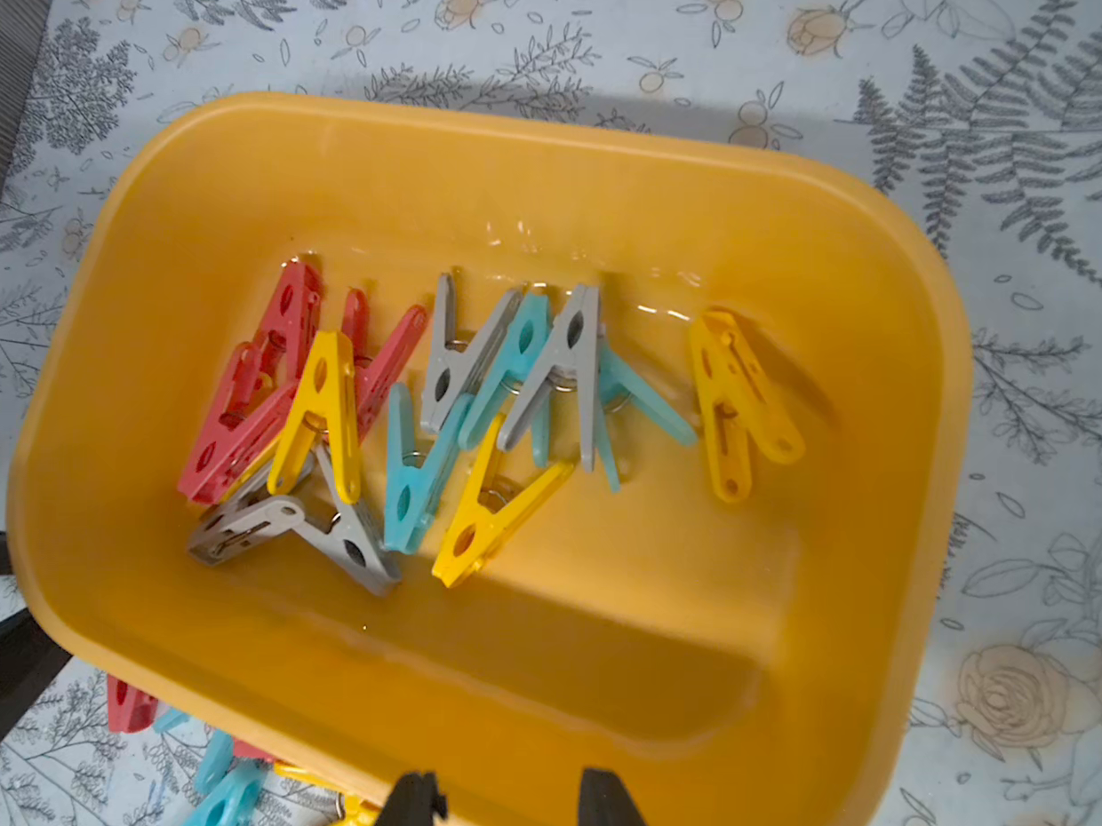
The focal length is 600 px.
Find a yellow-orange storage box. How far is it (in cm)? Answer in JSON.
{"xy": [583, 671], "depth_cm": 19.6}
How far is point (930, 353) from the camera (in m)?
0.134
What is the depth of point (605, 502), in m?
0.204
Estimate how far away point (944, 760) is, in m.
0.171
